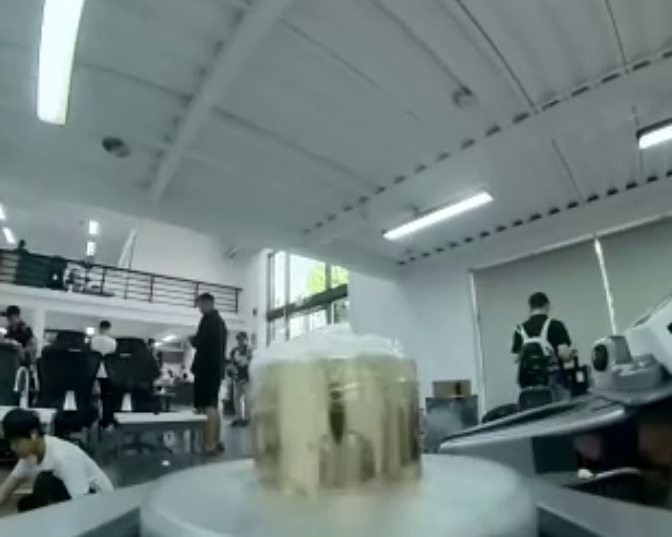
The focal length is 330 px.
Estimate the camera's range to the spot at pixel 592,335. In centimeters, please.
about 386 centimeters
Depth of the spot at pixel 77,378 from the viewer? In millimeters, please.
about 2438 millimeters
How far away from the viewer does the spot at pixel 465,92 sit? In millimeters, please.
about 2255 millimeters
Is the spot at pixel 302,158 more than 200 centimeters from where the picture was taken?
yes
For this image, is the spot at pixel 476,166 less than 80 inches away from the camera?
no
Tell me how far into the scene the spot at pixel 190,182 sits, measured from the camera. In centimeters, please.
about 318 centimeters
